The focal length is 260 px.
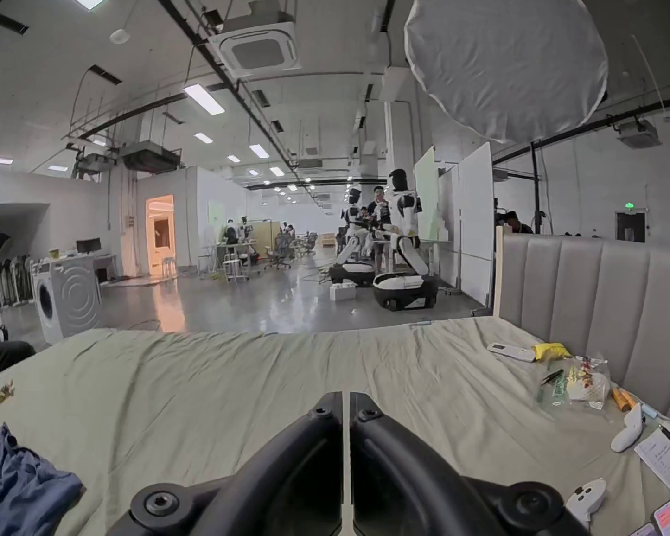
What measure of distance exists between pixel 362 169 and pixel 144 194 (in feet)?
20.666

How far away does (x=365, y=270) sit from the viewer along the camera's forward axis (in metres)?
4.053

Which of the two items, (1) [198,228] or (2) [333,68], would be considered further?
(1) [198,228]

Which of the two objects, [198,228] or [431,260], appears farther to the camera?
[198,228]

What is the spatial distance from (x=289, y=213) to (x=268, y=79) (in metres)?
3.636

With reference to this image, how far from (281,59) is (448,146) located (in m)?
4.650

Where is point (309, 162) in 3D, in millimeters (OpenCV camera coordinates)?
(-743, -3077, 7265)

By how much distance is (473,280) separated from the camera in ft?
9.527

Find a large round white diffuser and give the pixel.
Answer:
[505,47]

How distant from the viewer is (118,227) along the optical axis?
5.482m

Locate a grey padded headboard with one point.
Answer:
(625, 303)

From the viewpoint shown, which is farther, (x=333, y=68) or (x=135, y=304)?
(x=333, y=68)

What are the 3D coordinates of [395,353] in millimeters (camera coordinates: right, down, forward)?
(181, 255, 745)

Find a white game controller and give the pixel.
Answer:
(582, 494)

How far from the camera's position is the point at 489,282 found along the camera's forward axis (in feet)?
7.994

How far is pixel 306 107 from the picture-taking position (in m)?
6.343

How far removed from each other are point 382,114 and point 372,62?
1717mm

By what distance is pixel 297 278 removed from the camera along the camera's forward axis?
527.6 cm

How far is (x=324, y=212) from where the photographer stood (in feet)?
23.357

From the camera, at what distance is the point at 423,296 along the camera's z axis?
109.17 inches
